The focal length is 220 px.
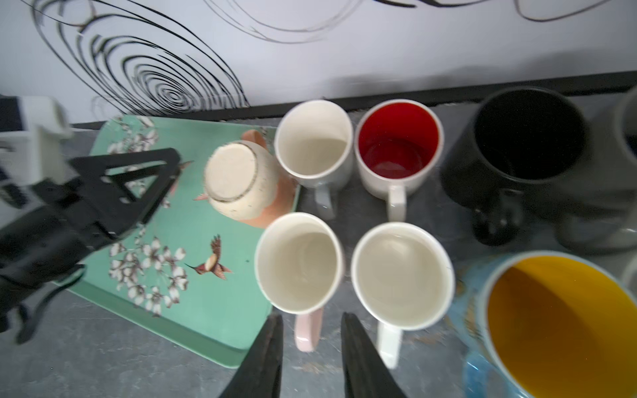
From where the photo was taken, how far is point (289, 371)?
27.2 cm

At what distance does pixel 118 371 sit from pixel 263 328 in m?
0.415

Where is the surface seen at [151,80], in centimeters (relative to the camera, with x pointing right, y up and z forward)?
(-28.5, 19.6, 39.5)

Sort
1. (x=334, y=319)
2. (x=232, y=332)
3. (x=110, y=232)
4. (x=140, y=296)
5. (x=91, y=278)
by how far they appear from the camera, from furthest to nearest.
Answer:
(x=91, y=278) → (x=140, y=296) → (x=232, y=332) → (x=334, y=319) → (x=110, y=232)

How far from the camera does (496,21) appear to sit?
0.787 ft

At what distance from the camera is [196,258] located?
1.107ft

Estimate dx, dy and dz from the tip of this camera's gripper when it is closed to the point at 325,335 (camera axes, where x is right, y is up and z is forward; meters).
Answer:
(0.016, -0.105, 0.175)

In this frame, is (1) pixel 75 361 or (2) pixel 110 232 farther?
(1) pixel 75 361

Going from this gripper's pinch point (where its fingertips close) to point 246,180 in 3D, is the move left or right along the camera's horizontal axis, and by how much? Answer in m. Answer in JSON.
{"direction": "left", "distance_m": 0.071}

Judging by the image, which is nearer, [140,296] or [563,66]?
[563,66]

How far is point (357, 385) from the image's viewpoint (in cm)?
6.7

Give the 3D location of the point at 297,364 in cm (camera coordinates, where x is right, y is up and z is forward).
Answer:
(-1.8, -18.9, 27.1)

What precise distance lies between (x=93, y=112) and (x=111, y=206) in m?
0.481

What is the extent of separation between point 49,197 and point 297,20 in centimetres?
29.1

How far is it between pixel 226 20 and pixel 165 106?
26.0 centimetres

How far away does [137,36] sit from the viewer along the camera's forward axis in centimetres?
31.8

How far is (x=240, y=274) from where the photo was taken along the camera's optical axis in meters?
0.314

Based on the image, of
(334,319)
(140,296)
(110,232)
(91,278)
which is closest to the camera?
(110,232)

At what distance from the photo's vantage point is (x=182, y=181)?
381mm

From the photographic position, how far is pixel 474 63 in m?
0.286

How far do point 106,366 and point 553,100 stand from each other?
2.033ft

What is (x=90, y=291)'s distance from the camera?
1.213ft

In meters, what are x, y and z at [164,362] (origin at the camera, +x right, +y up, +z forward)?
(-0.210, -0.218, 0.315)

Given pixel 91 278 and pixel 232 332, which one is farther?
pixel 91 278

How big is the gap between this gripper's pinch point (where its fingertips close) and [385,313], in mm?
132

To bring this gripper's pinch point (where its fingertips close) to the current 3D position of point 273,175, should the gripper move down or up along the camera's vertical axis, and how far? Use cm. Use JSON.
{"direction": "up", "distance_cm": 7.4}

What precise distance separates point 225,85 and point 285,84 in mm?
109
